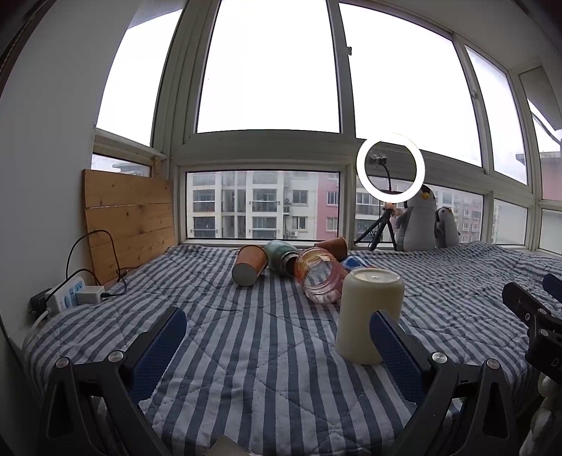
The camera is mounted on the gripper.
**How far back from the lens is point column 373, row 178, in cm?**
81.4 cm

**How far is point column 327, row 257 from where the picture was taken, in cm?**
37.7 cm

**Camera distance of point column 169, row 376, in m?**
0.171 m

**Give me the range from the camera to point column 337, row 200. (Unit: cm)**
90.2 cm

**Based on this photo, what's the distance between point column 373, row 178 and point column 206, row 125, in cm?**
70.7 cm

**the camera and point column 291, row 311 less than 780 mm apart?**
yes

